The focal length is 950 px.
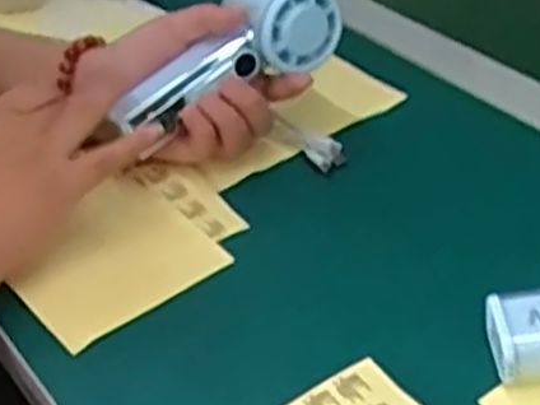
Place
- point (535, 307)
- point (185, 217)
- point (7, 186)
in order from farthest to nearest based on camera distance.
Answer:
point (185, 217) → point (7, 186) → point (535, 307)

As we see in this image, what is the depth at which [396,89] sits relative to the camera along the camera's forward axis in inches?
24.98

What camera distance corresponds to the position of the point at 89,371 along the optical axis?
1.554 ft

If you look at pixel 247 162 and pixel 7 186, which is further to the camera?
pixel 247 162

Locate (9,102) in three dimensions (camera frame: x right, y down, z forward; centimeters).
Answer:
(-14.4, -5.5, 52.1)

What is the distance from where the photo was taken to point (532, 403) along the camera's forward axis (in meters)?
0.445

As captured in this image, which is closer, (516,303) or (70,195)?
(516,303)

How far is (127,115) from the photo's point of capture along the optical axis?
54.8 centimetres

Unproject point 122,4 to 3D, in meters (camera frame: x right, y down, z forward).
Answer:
(-0.124, -0.167, 0.798)

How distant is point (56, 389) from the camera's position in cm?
46.6

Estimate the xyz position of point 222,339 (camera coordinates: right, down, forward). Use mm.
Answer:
(-25, 71, 495)

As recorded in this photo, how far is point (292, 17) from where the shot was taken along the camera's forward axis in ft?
1.849

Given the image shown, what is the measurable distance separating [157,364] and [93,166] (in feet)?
0.367

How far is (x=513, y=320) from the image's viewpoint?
441mm

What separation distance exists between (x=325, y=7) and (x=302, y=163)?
0.315 ft

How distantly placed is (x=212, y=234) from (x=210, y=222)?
1.0cm

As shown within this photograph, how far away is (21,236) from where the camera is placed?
50.7 centimetres

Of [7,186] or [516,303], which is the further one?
[7,186]

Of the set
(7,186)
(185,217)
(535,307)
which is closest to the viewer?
(535,307)

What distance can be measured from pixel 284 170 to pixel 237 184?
0.102 feet

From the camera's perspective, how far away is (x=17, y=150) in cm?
49.4

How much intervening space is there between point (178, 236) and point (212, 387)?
3.82 inches

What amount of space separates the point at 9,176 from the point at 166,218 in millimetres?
100
